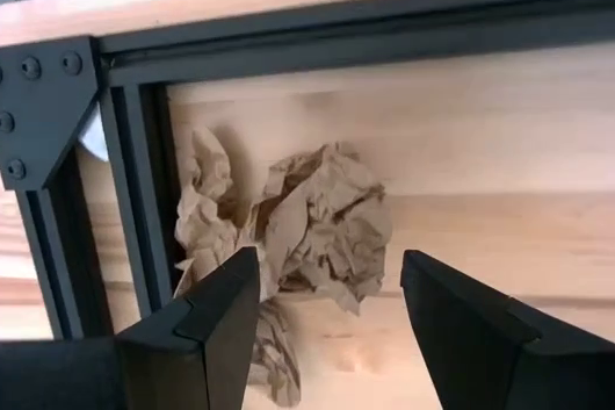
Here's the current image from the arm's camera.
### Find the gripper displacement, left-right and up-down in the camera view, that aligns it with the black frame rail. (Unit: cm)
11.6 to the left, 5.1 up

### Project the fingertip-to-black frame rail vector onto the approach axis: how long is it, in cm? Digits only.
6.3

